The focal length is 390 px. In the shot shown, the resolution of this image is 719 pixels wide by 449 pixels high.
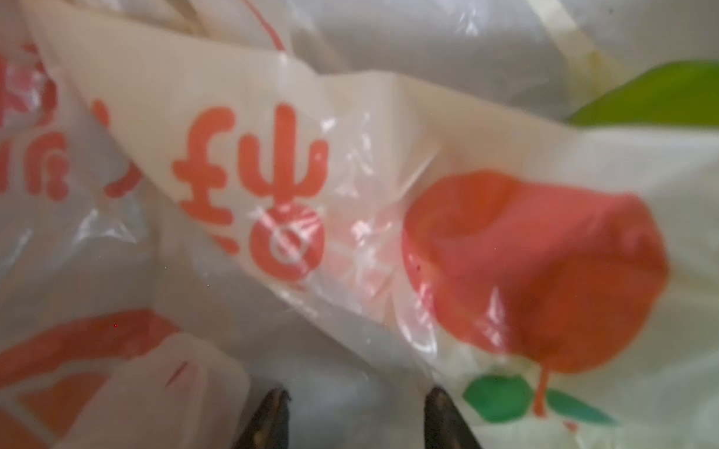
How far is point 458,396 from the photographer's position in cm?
10.1

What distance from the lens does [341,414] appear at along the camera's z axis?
0.335 ft

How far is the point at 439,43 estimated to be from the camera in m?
0.09

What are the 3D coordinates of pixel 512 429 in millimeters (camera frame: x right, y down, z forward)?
(38, 47, 102)

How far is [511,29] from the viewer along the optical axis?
0.09m

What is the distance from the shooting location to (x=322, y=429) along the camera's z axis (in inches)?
4.00

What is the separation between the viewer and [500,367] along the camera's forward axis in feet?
0.32

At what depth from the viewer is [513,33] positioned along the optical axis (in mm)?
93

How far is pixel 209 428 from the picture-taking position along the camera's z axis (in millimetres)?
96

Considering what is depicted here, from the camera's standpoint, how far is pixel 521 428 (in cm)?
10.3

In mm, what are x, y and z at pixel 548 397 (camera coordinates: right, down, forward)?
(46, 39, 100)

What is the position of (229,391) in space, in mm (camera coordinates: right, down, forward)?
(-31, 37, 98)
